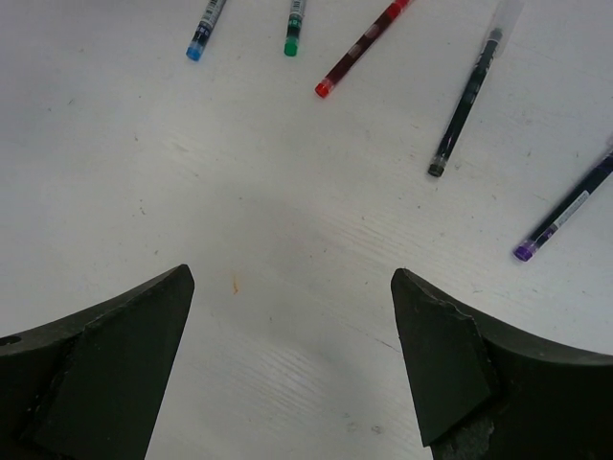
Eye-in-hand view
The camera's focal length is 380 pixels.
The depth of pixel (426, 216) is 25.0 cm.
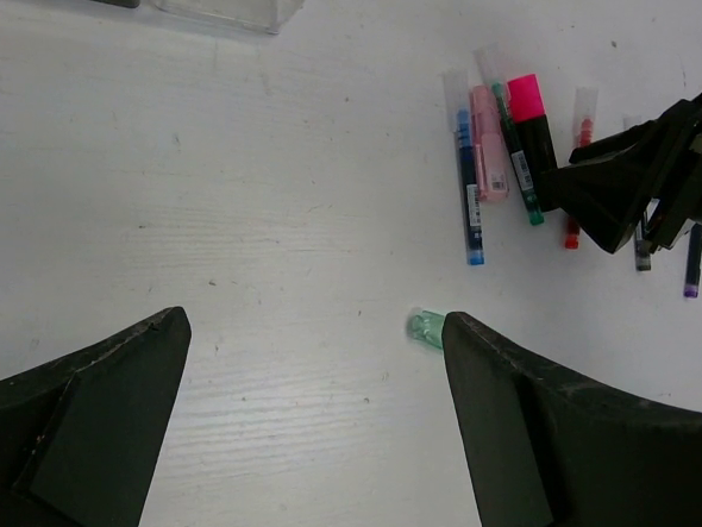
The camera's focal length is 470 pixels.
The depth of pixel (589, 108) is 41.6 cm.
